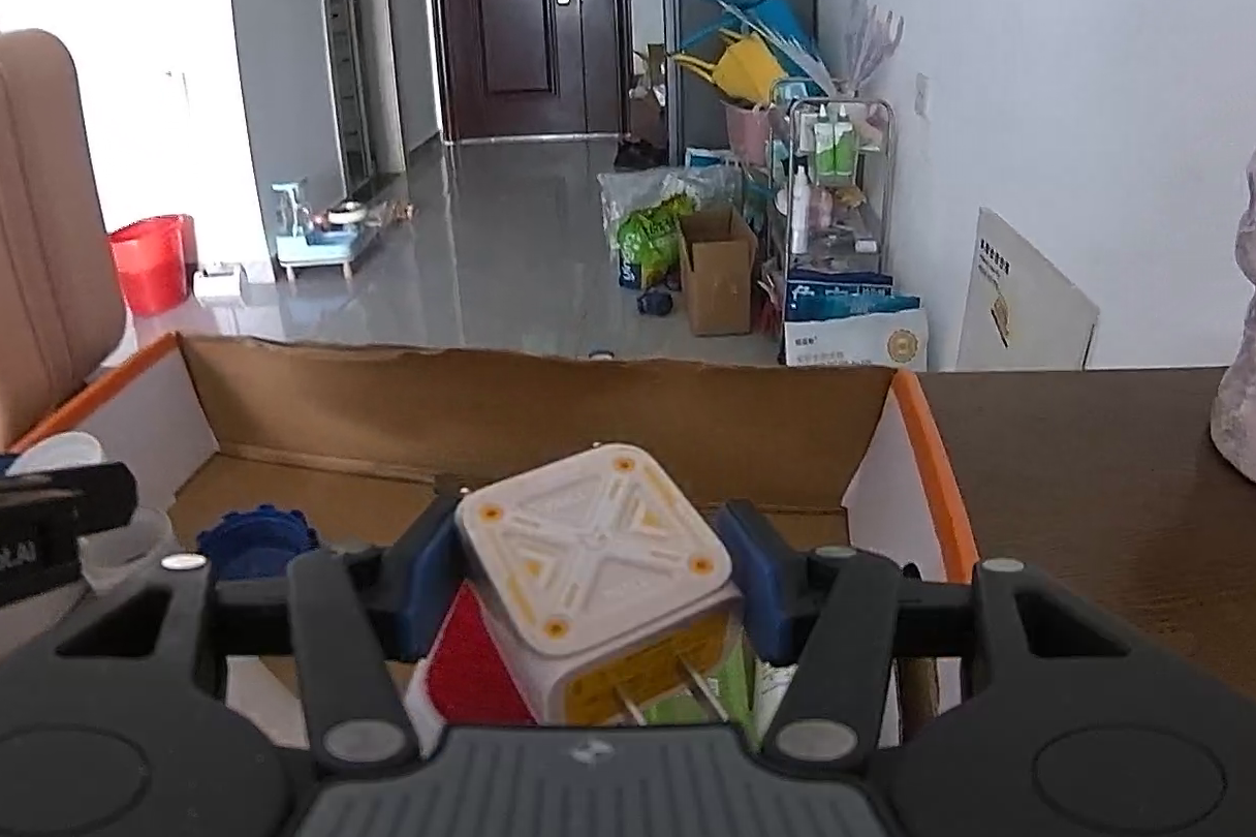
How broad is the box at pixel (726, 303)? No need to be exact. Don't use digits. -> nineteen centimetres
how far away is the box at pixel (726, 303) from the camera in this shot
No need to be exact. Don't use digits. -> two hundred six centimetres
